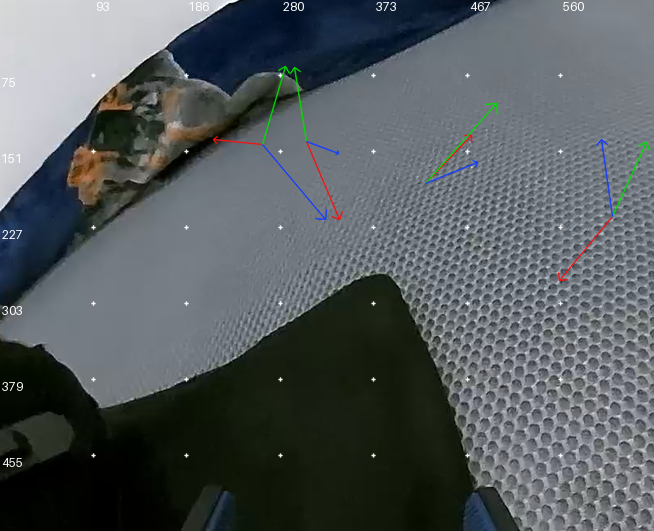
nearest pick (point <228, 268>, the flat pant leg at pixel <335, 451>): flat pant leg at pixel <335, 451>
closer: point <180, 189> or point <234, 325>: point <234, 325>
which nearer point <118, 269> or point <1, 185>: point <118, 269>
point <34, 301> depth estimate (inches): 22.8
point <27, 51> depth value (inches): 20.3
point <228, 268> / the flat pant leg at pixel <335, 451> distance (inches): 7.4
